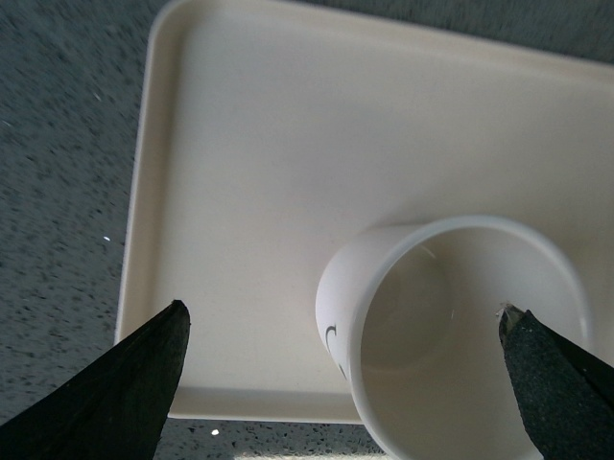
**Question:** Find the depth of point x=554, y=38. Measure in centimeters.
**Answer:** 24.1

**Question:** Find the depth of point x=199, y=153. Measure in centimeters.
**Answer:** 20.7

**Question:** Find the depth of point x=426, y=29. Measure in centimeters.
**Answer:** 21.9

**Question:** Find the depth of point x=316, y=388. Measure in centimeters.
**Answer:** 21.5

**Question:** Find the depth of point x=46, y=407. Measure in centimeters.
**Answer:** 6.4

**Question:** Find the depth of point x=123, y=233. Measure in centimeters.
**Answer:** 20.1

